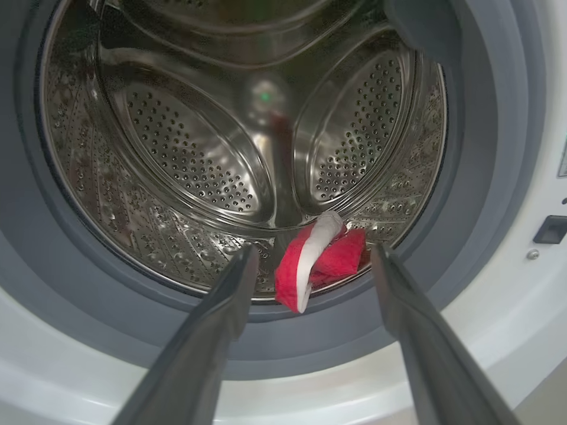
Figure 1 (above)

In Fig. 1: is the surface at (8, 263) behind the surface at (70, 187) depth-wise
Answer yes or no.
no

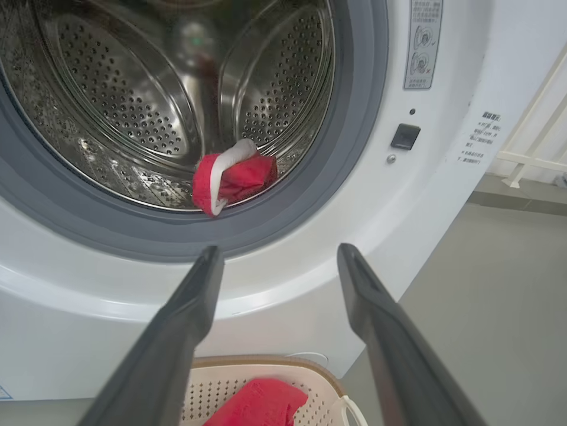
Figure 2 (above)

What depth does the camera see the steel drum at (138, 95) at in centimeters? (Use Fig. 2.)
Its depth is about 53.8 cm.

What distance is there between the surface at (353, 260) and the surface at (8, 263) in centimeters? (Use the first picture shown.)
They're about 25.4 cm apart.

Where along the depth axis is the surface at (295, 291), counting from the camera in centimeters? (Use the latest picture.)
Roughly 35.1 cm from the viewpoint.

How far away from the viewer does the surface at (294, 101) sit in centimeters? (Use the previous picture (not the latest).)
47.5 cm, roughly.

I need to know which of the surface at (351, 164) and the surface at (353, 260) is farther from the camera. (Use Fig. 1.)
The surface at (351, 164) is farther.

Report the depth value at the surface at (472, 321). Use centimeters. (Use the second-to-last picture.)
Its depth is about 22.5 cm.

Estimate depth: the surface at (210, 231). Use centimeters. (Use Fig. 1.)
Its depth is about 56.4 cm.

